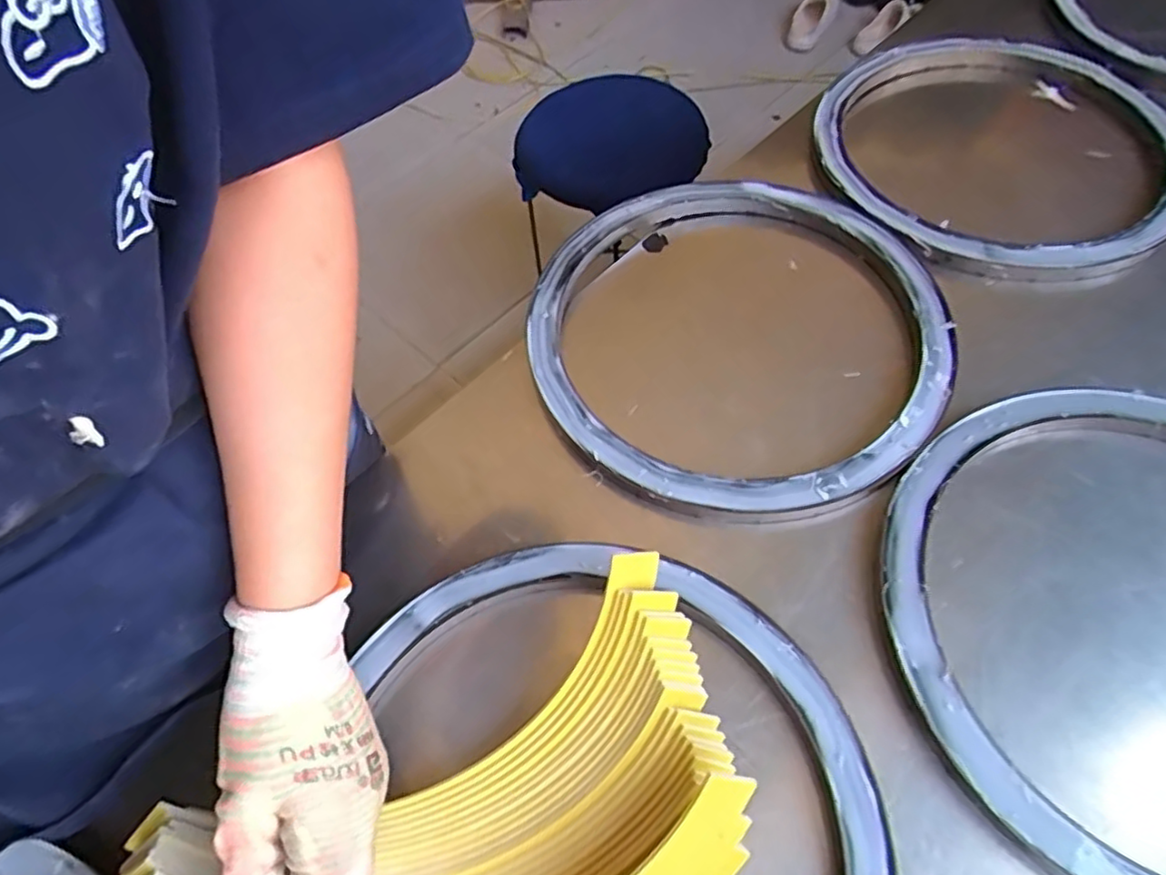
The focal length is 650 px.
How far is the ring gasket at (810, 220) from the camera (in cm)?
53.2
